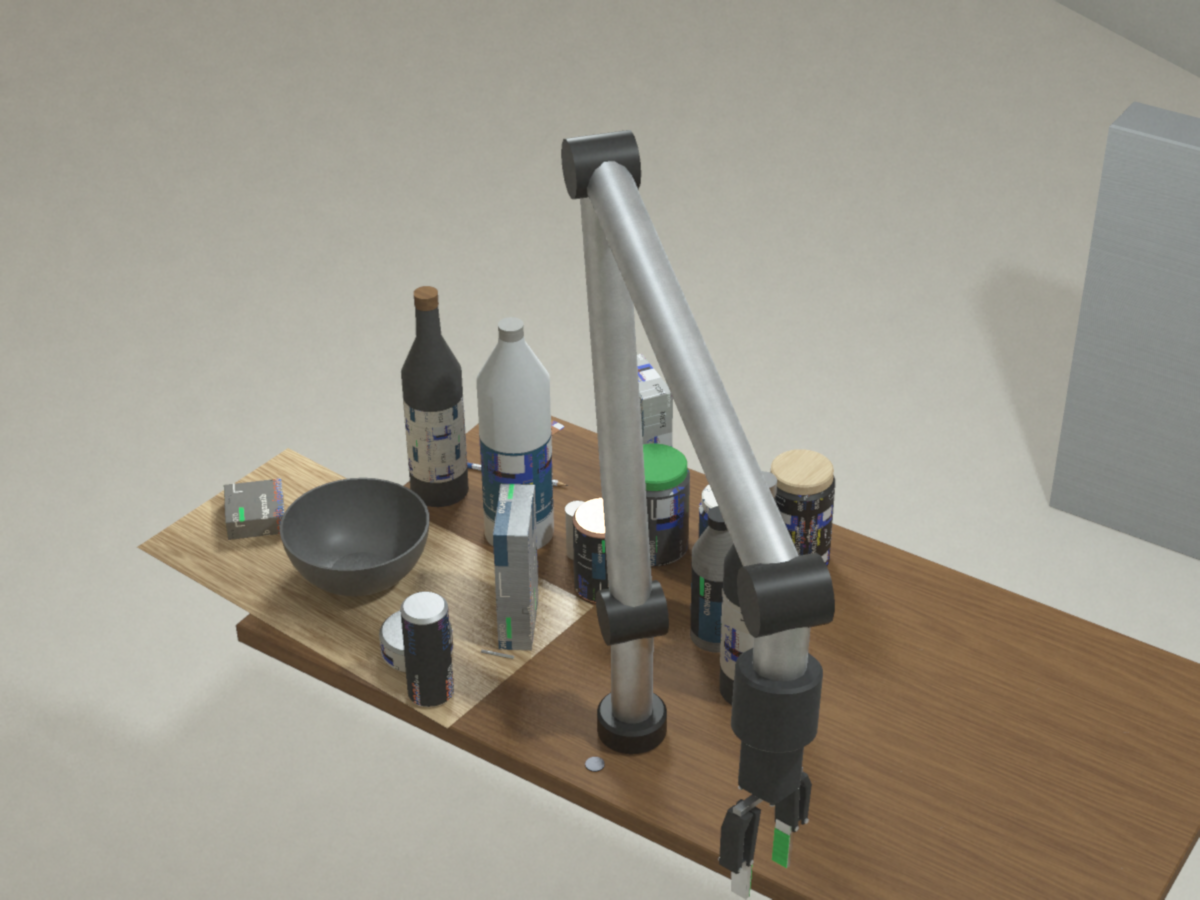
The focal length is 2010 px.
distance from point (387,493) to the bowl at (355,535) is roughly 0.07 meters
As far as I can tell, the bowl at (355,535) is 2.51 meters from the camera.
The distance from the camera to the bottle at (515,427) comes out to 2.39 meters.
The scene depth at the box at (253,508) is 2.53 meters.
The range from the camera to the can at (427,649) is 2.22 meters.
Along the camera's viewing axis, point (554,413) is 4.24 meters out.
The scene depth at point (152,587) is 3.80 meters.
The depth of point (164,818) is 3.32 meters.
